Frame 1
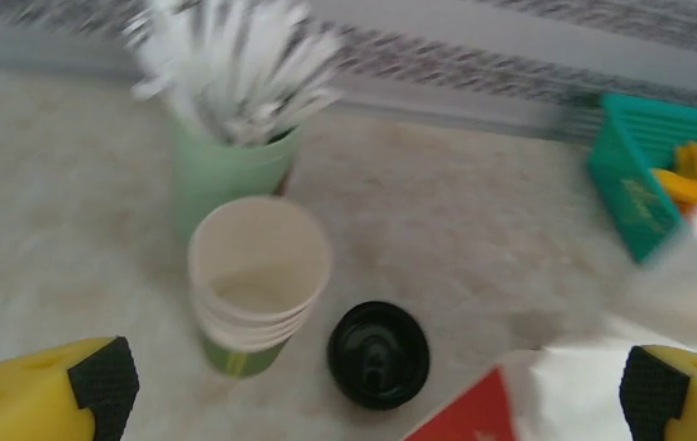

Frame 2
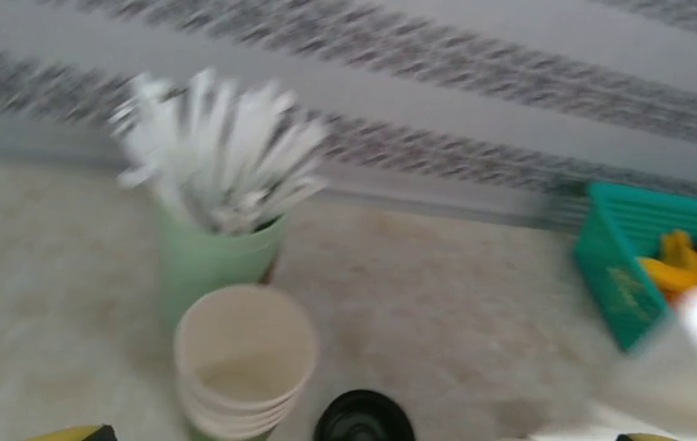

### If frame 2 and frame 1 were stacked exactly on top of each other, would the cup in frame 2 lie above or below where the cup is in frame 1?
below

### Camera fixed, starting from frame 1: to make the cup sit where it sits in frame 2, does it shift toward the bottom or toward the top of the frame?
toward the bottom

